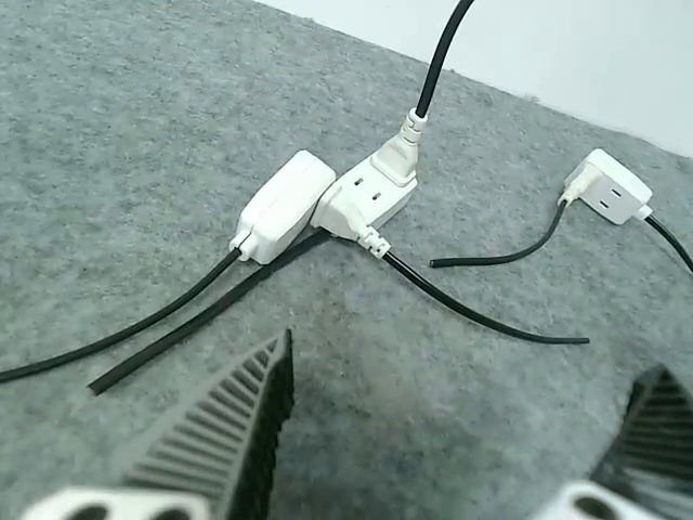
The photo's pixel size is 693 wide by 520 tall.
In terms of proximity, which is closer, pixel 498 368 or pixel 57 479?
pixel 57 479

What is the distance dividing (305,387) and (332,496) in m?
0.041

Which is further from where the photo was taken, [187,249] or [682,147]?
[682,147]

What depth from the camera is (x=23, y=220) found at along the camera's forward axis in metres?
0.198

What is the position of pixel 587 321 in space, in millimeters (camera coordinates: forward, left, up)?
(273, -136, -33)

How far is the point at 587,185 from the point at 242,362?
0.991 feet

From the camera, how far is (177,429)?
8.7cm

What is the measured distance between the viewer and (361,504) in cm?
17.3

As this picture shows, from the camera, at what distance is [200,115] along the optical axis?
274 millimetres

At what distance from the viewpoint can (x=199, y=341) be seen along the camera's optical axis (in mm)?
190

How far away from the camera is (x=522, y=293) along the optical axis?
27.0 cm

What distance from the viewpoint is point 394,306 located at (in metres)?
0.234

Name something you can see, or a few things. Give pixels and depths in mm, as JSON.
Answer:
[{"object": "slotted outlet", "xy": [368, 194], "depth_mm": 246}]

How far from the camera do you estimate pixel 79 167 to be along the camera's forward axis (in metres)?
0.224

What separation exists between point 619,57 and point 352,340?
1.155 ft

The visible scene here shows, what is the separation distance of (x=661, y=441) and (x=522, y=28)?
1.243 feet

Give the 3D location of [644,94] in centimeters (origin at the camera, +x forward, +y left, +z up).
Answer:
(42.1, -25.9, 14.4)

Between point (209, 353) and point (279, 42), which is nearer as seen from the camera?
point (209, 353)
